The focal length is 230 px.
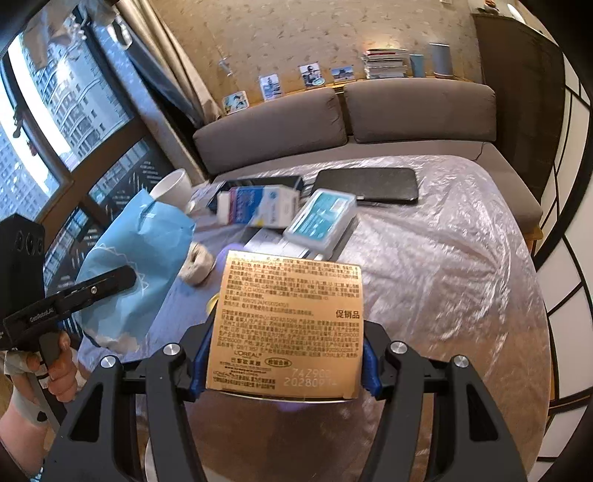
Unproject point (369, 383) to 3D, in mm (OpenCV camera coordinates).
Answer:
(31, 48, 69)

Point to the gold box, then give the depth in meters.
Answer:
(287, 322), 0.080 meters

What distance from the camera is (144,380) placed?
6.0 cm

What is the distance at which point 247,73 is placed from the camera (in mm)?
1140

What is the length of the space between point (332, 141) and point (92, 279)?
49.97 inches

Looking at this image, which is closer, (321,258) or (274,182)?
(321,258)

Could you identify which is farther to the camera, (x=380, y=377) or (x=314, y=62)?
(x=314, y=62)

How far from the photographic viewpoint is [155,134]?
121.2cm

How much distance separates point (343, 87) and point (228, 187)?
1056 millimetres

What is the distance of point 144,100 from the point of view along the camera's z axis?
99.6cm

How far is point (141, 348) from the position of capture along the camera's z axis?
24.4 cm

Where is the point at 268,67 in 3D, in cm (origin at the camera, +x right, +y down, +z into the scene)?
(-10.7, -115.5, 109.3)

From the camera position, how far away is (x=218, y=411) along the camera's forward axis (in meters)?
0.17

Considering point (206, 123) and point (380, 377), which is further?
point (206, 123)

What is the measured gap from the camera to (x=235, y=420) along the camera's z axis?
16.1 cm

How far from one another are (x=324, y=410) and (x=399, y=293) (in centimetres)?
12.1

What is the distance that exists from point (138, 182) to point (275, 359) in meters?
1.63

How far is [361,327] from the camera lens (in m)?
0.08
